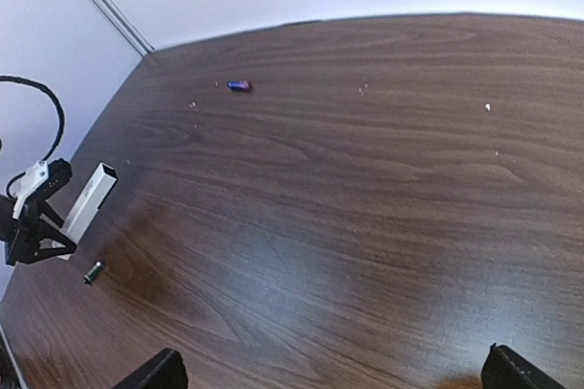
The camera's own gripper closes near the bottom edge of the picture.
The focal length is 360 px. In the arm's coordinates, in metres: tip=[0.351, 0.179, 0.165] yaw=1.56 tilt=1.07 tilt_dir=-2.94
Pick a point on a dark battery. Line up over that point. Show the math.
Dark battery: at (242, 87)
Where the gripper would land: (420, 387)
Gap right in the image ≈ -0.183 m
Gap up in the image ≈ 0.369 m
Image right, in the arm's axes = (cos(yaw), sin(yaw)) = (cos(1.56), sin(1.56)) = (0.011, 1.000)
Image up, in the arm's axes = (-sin(yaw), cos(yaw)) = (-1.000, 0.011)
Move = gap right × image right + gap up × image up = -0.183 × (0.011, 1.000) + 0.369 × (-1.000, 0.011) = (-0.371, -0.179) m
Goal = tip + move = (0.351, 0.179) + (-0.371, -0.179) = (-0.020, 0.000) m
Distance to move = √((-0.371)² + (-0.179)²) = 0.412 m
Lined up before the move (within 0.02 m)? 0.412 ≥ 0.02, so no
